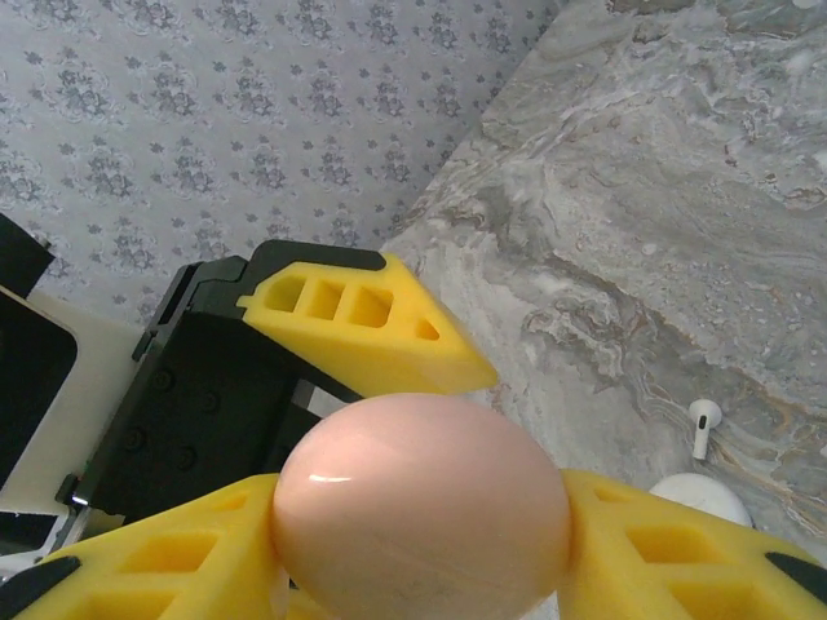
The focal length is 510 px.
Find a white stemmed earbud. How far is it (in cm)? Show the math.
Location: (704, 412)
Edges: (705, 399), (705, 455)
Span in the image = 455 - 399 = 56 px
True span ≈ 2.9 cm
Distance from the camera = focal length × true span / span in the image = 510 × 2.9 / 56 = 26.4 cm
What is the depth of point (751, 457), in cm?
25.5
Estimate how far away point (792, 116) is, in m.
0.343
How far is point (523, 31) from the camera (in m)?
0.715
